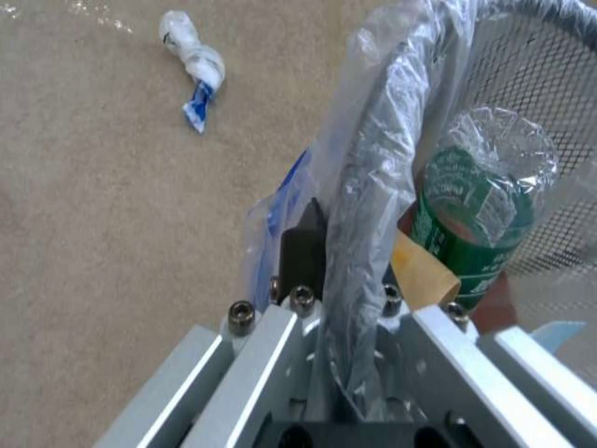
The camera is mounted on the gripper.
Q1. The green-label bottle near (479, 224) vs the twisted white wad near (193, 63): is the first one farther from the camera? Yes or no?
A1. no

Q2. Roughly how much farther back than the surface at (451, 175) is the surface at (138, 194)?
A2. The surface at (138, 194) is 13.5 inches farther back.

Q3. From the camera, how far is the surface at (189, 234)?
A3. Estimated at 19.3 inches.

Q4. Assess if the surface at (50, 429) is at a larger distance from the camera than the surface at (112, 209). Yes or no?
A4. no

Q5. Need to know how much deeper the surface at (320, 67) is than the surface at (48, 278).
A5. Roughly 13.0 inches farther from the camera.

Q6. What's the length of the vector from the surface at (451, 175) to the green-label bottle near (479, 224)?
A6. Looks like 0.8 inches.

